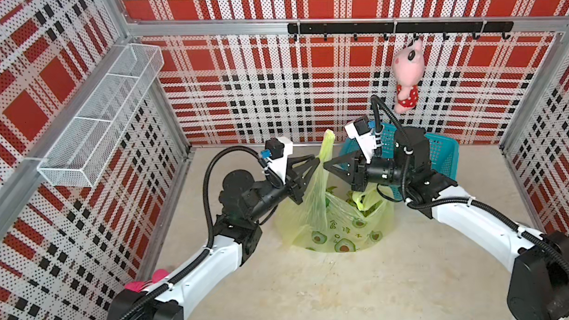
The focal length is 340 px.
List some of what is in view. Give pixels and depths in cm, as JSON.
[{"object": "pink plush toy hanging", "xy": [408, 60], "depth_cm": 92.0}, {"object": "black hook rail", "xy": [355, 28], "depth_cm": 89.7}, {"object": "white wire mesh shelf", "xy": [83, 150], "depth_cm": 71.2}]
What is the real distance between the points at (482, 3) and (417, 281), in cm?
75.4
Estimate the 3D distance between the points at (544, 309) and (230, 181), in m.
0.53
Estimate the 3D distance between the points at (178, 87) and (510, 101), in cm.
108.8
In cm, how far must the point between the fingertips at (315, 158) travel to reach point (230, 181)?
21.1
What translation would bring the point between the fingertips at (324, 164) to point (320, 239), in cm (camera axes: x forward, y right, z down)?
12.7, -1.1, 18.9
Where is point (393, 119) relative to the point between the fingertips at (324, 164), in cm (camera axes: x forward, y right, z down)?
-18.1, 12.3, -7.0
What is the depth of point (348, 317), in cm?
85.9
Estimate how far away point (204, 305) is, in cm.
84.4
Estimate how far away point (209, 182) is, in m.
0.68
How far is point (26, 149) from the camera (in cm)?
63.1
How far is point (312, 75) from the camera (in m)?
1.07
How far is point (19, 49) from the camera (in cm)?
62.1
